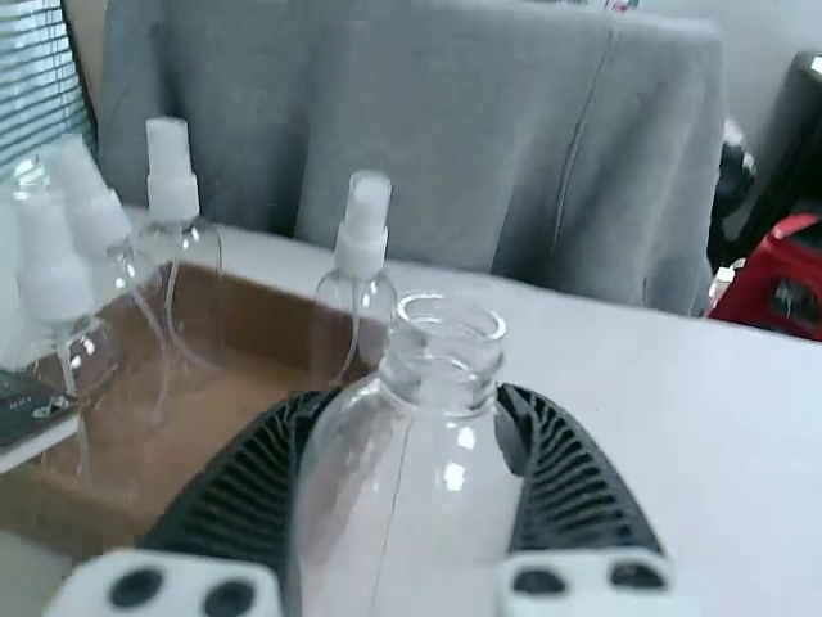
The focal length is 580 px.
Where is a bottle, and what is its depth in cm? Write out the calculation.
Location: (355, 298)
Edges: (327, 274), (396, 294)
Apparent span = sqrt((396 - 327)**2 + (294 - 274)**2) = 72 px
True span ~ 3.6 cm
Distance from the camera = focal length * true span / apparent span = 580 * 3.6 / 72 = 29.0 cm
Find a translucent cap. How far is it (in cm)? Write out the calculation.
Location: (172, 180)
Edges: (166, 118), (175, 220)
Apparent span = sqrt((175 - 166)**2 + (220 - 118)**2) = 102 px
True span ~ 4.5 cm
Distance from the camera = focal length * true span / apparent span = 580 * 4.5 / 102 = 25.6 cm
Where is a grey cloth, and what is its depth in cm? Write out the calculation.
Location: (546, 138)
Edges: (103, 97), (717, 171)
Apparent span = sqrt((717 - 103)**2 + (171 - 97)**2) = 618 px
True span ~ 51.9 cm
Distance from the camera = focal length * true span / apparent span = 580 * 51.9 / 618 = 48.7 cm
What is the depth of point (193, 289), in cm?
29.6
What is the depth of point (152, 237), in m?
0.27
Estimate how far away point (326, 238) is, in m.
0.49
